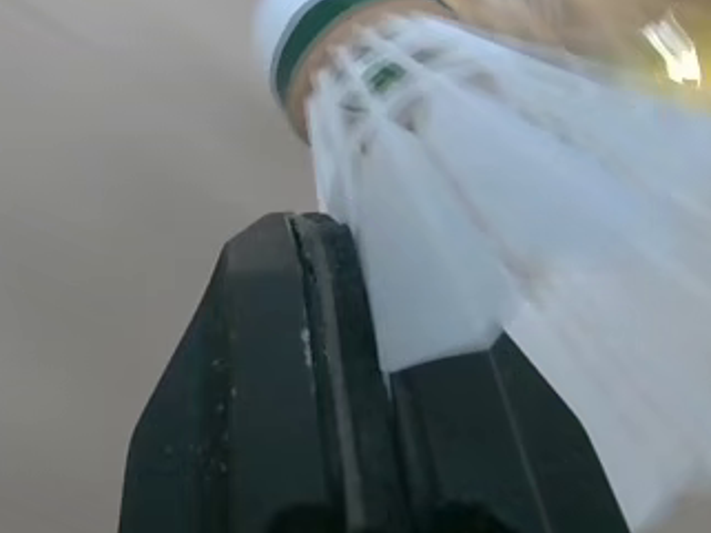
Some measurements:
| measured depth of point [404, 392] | 7 centimeters |
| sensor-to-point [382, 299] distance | 7 centimeters |
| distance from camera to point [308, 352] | 6 centimeters |
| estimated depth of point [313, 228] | 8 centimeters |
